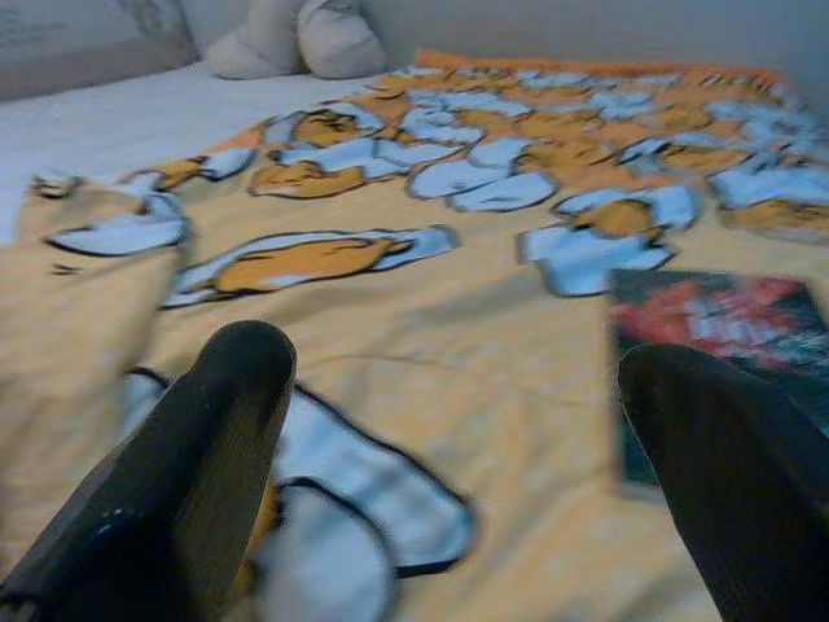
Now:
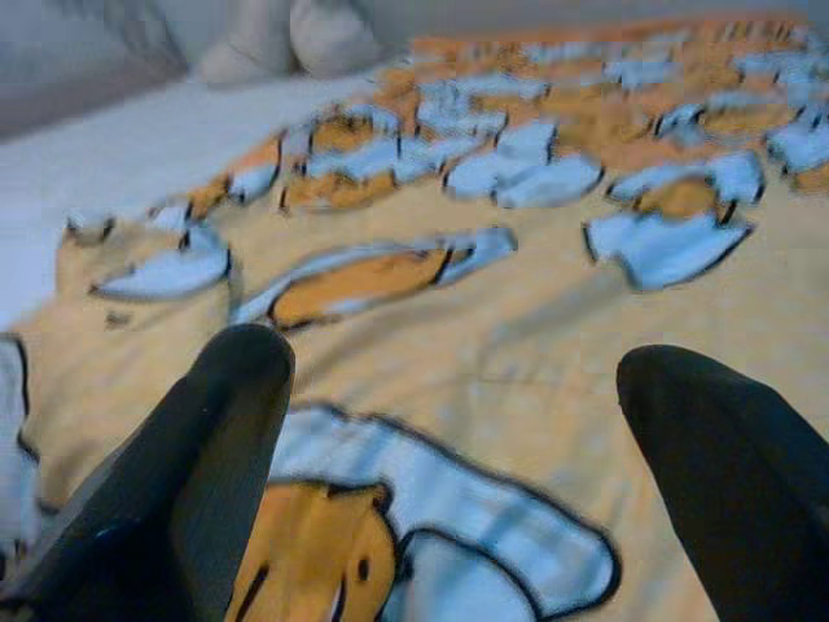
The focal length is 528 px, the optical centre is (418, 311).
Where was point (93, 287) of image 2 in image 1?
[49, 238]
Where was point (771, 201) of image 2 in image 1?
[699, 231]
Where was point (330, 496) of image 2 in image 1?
hidden
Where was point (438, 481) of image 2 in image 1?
[326, 439]
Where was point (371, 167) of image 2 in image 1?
[343, 162]
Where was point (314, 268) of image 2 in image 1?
[265, 246]
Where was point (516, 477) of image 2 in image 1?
[397, 444]
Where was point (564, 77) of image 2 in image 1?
[549, 102]
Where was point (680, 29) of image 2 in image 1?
[672, 73]
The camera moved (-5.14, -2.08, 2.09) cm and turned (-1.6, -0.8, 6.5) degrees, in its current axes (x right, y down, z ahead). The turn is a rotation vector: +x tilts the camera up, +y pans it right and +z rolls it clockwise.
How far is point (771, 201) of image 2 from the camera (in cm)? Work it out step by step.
Match in image 1: (699, 231)
Lens distortion: small
Corrected for the turn = (699, 231) rotated by (1.6, 0.8, -6.5) degrees = (698, 183)
Shift in x = 698 - 771 = -73 px
Pixels from centre = 698 - 418 = 280 px
Depth = (focal length * move right - pixels from centre * move ahead) / shift = (528 * (-5.14) - 280 * 2.09) / (-73) = (-2713.92 - 585.2) / (-73) = -3299.12 / (-73) = 45.2 cm
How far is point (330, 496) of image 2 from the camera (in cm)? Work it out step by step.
Match in image 1: hidden, so can't triangulate
Depth by eye ≈ 29.7 cm
